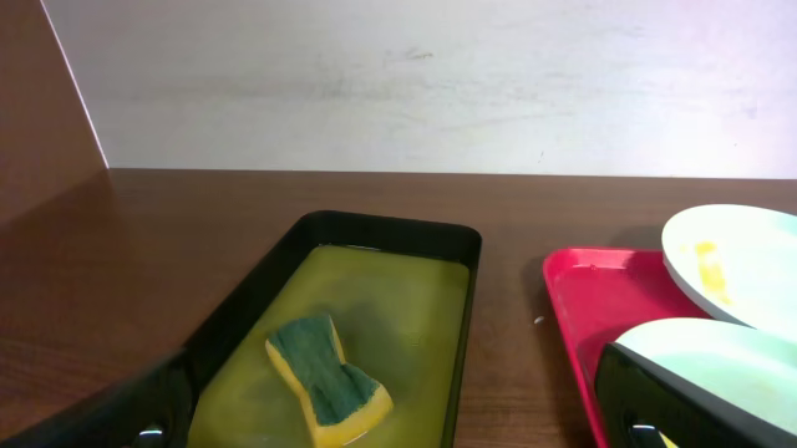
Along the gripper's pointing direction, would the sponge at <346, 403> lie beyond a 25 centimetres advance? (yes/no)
no

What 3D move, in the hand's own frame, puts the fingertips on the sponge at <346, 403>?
left 0.032 metres / down 0.140 metres / forward 0.107 metres

